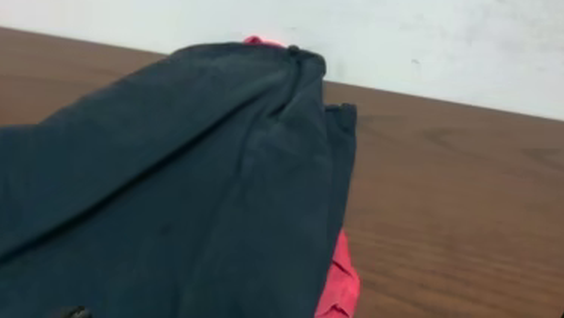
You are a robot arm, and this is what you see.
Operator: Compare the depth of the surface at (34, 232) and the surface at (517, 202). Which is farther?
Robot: The surface at (517, 202)
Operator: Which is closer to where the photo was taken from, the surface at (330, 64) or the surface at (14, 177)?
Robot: The surface at (14, 177)
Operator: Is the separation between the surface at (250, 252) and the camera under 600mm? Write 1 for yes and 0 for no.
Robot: 1
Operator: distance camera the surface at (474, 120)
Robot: 554mm
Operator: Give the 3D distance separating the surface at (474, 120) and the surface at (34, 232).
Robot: 456mm
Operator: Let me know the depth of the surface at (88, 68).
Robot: 583mm
